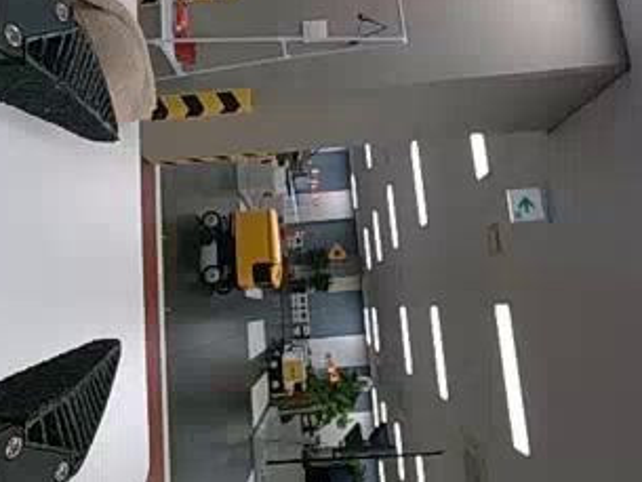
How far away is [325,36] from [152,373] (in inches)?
87.97

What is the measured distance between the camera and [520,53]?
2.338 meters

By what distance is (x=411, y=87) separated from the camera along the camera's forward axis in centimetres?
234.3

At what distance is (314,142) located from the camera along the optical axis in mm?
2951

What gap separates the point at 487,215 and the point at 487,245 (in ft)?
0.933

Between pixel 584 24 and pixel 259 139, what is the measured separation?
1.820 metres

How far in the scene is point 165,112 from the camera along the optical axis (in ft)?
7.679

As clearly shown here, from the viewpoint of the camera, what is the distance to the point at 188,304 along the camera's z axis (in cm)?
380.6

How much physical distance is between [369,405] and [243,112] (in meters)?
11.408

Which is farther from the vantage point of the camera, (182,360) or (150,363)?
(182,360)

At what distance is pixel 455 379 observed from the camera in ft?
19.263

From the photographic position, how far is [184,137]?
2660 millimetres

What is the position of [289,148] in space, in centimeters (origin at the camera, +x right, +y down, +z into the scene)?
(-21.2, -60.8, 298.8)

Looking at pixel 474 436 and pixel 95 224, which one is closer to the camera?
pixel 95 224

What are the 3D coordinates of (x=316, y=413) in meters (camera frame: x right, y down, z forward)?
(-0.095, 3.253, 8.630)

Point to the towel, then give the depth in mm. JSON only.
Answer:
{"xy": [116, 51], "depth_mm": 488}

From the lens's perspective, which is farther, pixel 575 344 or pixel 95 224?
pixel 575 344

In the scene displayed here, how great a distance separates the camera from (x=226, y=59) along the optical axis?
231.3 cm
